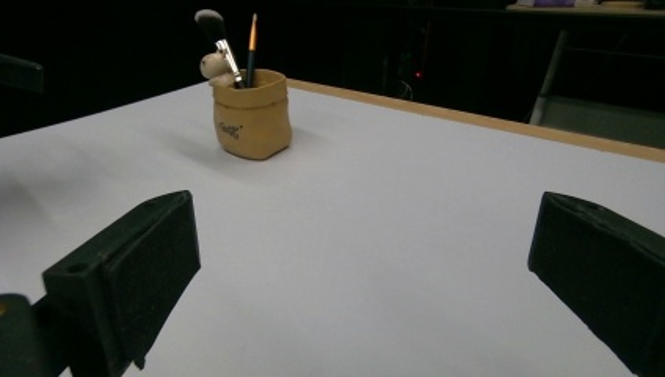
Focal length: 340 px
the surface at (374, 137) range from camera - 0.401 m
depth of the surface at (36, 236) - 0.263 m
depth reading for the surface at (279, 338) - 0.184 m
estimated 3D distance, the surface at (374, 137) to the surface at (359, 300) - 0.237 m
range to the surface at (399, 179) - 0.319 m
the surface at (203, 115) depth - 0.477 m
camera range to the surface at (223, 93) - 0.329 m
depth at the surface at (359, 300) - 0.204 m
